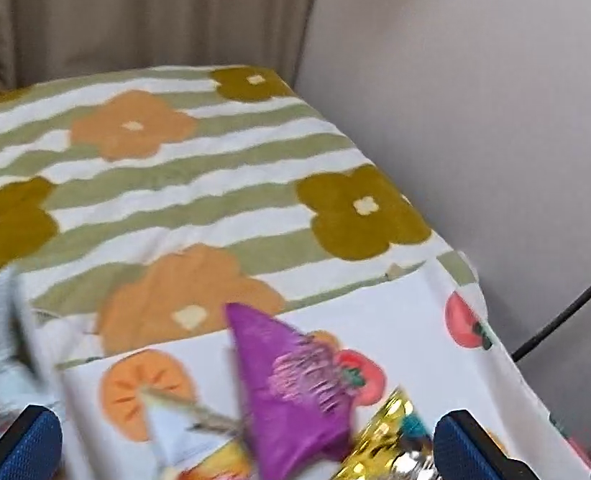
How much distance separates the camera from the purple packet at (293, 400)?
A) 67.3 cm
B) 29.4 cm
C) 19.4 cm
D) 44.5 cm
B
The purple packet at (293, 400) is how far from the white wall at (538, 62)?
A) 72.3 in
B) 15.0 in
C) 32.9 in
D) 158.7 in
C
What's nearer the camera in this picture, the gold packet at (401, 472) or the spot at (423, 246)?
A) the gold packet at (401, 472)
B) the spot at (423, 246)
A
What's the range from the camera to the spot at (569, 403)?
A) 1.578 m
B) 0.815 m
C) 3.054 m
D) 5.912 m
B
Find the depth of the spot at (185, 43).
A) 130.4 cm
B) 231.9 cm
A
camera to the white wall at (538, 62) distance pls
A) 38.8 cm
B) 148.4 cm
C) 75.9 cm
C
